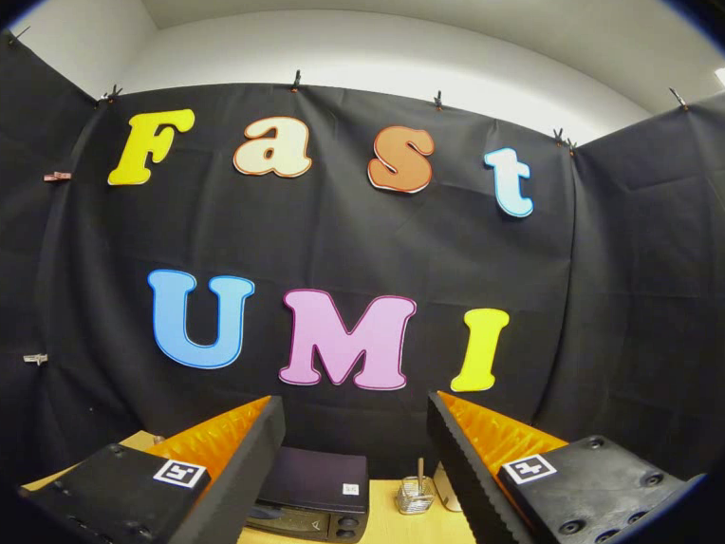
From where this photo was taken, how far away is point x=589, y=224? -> 41.9 inches.
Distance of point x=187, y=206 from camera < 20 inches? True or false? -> False.
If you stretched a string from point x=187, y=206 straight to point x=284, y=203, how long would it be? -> 12.2 inches.
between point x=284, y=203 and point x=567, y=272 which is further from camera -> Point x=567, y=272.
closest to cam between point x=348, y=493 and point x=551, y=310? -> Point x=348, y=493.
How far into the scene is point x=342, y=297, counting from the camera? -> 33.8 inches.
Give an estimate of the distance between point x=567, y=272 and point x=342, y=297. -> 34.1 inches.
